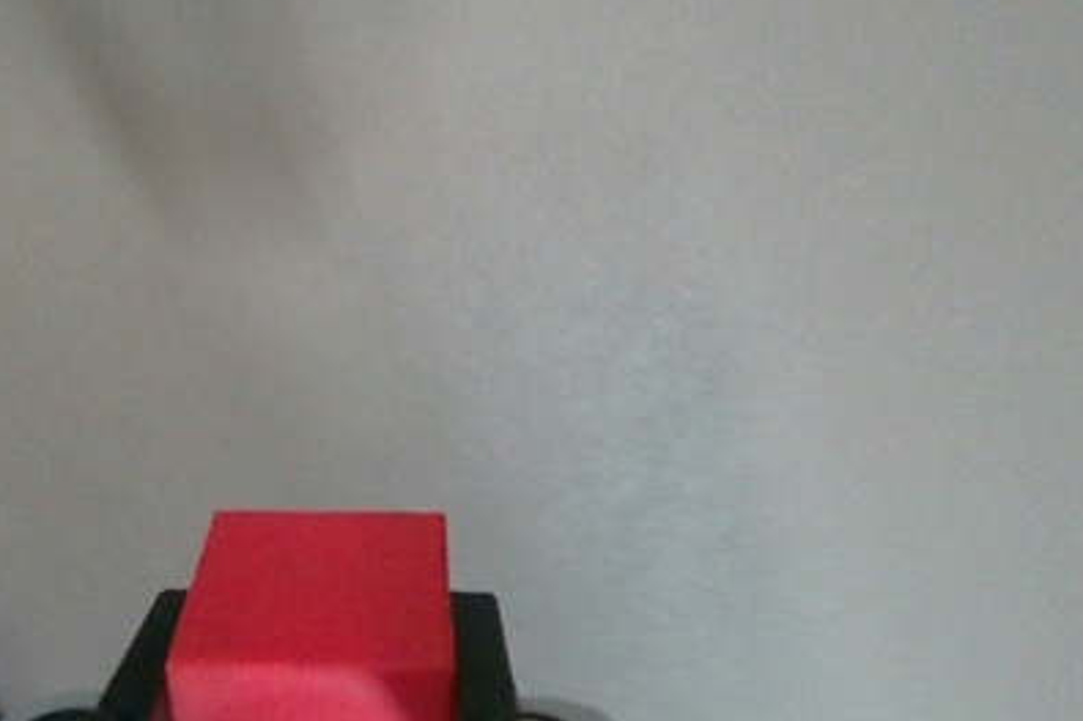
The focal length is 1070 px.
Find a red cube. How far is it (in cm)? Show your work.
Position in the image: (313, 653)
Edges: (171, 694), (453, 694)
Size in the image = 453 - 171 = 282 px
Physical size ≈ 3.4 cm
Depth = focal length × physical size / size in the image = 1070 × 3.4 / 282 = 12.9 cm
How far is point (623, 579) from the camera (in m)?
0.265
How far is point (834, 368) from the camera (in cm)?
24.8
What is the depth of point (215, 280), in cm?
23.8
